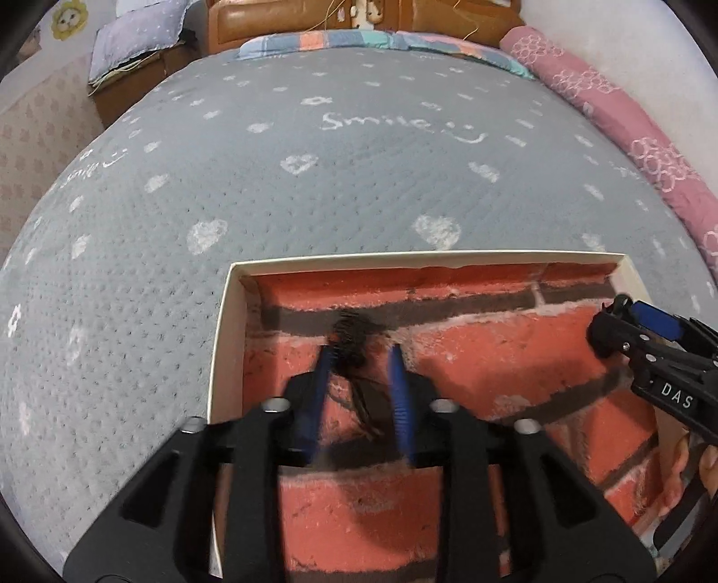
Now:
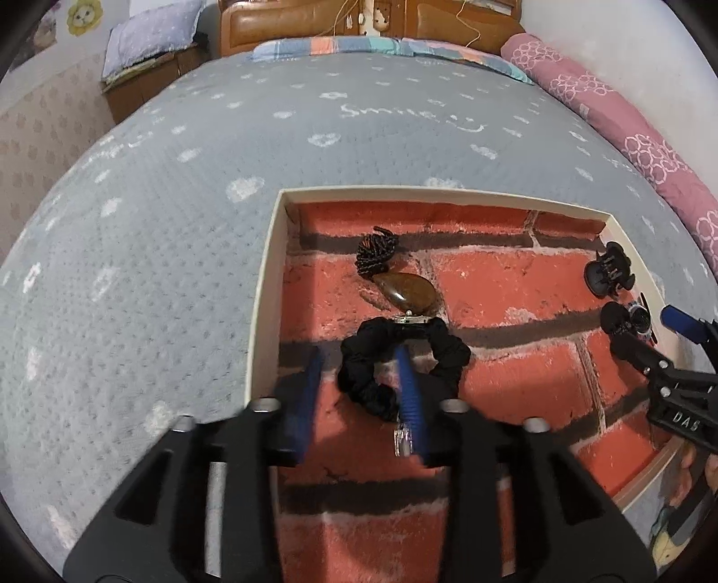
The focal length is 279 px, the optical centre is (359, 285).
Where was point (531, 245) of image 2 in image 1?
[534, 304]
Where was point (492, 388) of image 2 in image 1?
hidden
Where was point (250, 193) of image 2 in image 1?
[211, 243]
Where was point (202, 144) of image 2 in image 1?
[170, 168]
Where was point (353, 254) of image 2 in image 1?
[321, 337]
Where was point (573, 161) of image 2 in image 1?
[581, 175]
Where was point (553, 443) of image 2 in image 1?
on the gripper
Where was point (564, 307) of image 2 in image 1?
[562, 384]
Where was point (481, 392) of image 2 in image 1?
hidden
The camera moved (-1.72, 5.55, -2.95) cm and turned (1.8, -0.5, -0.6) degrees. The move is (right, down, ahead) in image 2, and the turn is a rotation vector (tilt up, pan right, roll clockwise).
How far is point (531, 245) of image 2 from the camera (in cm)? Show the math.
Same point in image 1: (534, 304)
Lens distortion: too large to triangulate
Estimated depth ≈ 20.4 cm
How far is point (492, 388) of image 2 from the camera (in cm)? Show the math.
Same point in image 1: hidden, so can't triangulate
Estimated depth ≈ 13.6 cm
